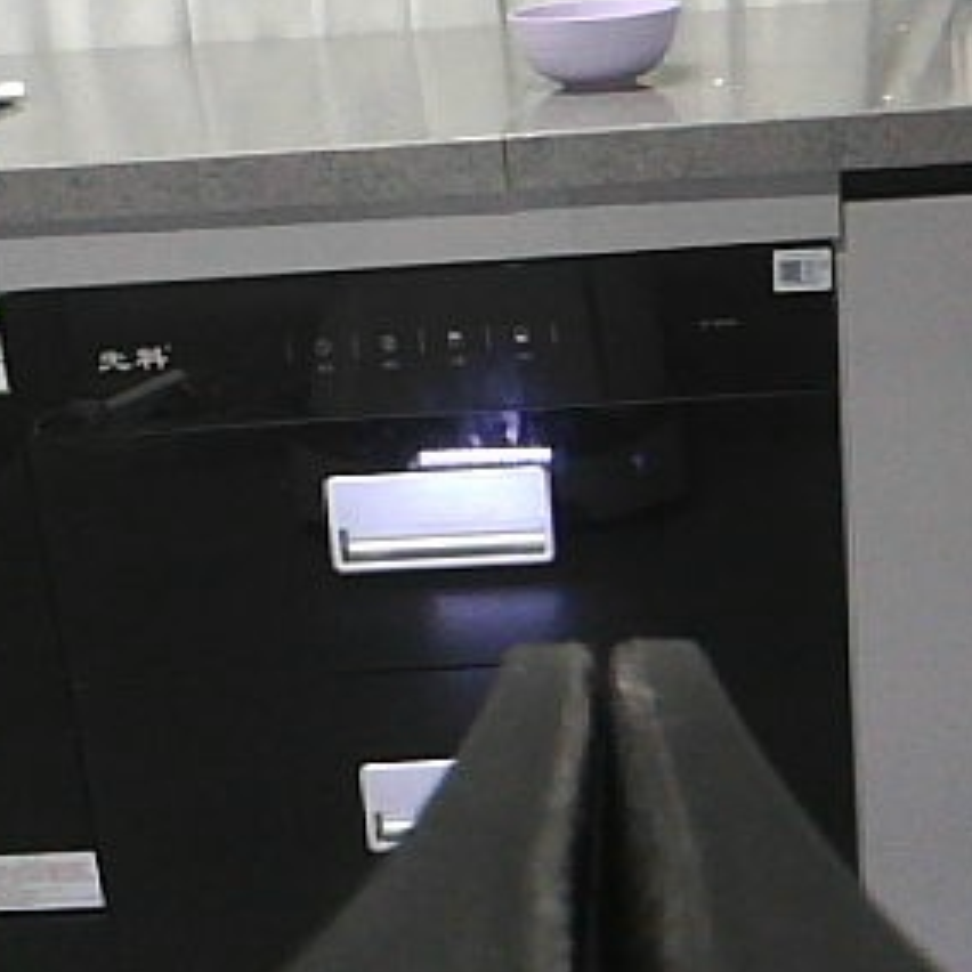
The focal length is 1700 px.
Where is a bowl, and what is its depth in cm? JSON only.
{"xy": [583, 39], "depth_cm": 125.5}
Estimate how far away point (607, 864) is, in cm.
10.4
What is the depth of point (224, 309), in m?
1.202
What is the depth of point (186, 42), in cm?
177.0
